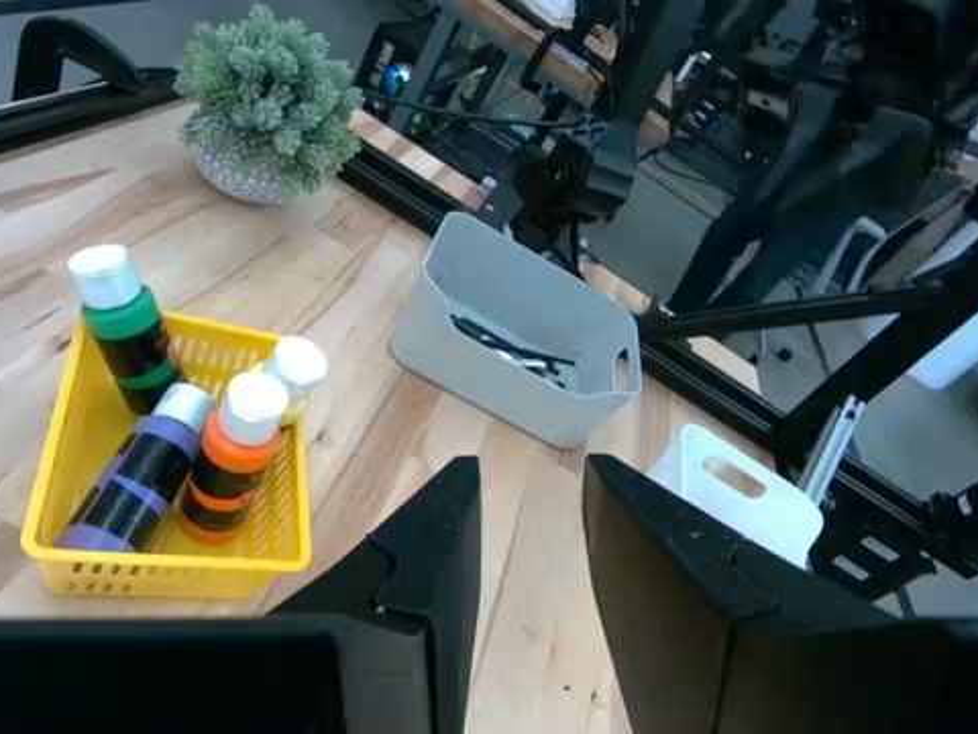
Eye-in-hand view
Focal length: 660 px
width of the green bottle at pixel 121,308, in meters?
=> ~0.032 meters.
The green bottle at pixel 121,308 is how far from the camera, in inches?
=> ~12.6 inches.
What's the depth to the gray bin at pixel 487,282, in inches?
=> ~23.9 inches.
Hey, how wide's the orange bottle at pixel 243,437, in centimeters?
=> ~3.0 centimeters.
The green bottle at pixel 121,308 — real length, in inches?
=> ~3.2 inches.
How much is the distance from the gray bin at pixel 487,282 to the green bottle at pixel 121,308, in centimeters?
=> ~34.5 centimeters.
